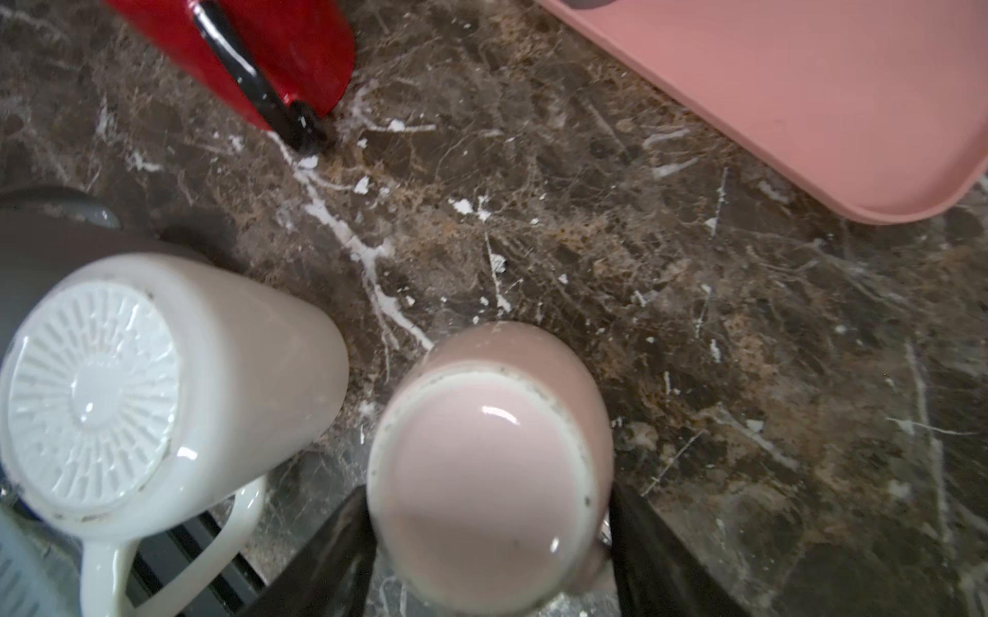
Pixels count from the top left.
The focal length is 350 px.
Moving the upturned white mug at (160, 384) only sideways to close the gap with the pale pink mug at (489, 469), does it go right or left?
[a] right [b] left
[a]
If you listed the objects in the order a Hebrew reader scans a line, which comes last, the upturned white mug at (160, 384) or the pale pink mug at (489, 469)?
[a] the upturned white mug [b] the pale pink mug
[a]
